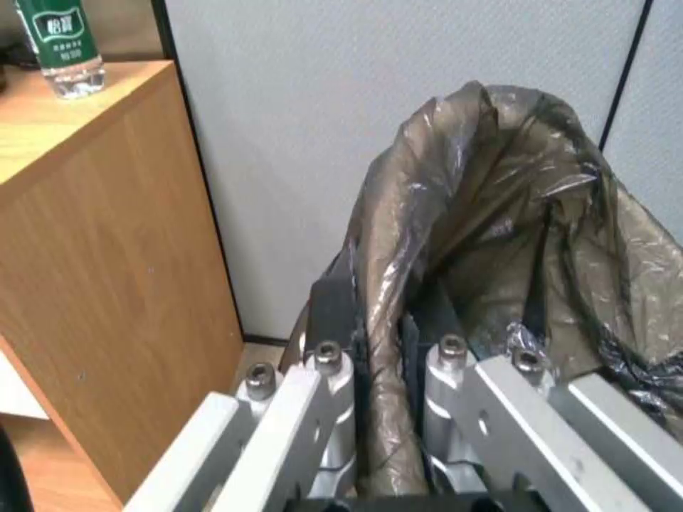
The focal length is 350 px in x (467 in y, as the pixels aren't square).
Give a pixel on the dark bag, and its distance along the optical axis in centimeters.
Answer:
(498, 234), 16.0 centimeters

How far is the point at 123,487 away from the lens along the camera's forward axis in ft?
1.342

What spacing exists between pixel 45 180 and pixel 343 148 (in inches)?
12.52

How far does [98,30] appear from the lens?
0.452 meters

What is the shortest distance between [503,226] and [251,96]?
1.262 ft

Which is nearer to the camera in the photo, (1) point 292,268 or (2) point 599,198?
(2) point 599,198

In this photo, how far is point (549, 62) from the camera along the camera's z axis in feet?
1.250

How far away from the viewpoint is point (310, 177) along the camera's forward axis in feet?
1.658

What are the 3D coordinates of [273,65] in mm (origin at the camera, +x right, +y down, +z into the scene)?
(-82, -181, 432)

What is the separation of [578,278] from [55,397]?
413mm

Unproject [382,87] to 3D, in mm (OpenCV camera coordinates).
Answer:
(52, -157, 422)

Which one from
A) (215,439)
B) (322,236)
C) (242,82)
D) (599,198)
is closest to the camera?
(215,439)

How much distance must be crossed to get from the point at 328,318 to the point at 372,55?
1.155 ft

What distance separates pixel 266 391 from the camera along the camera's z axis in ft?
0.311

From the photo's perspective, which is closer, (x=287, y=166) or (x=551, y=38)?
(x=551, y=38)

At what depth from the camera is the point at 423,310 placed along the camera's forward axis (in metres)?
0.118

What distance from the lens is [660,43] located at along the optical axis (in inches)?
14.20

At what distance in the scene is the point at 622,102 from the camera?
0.392 meters
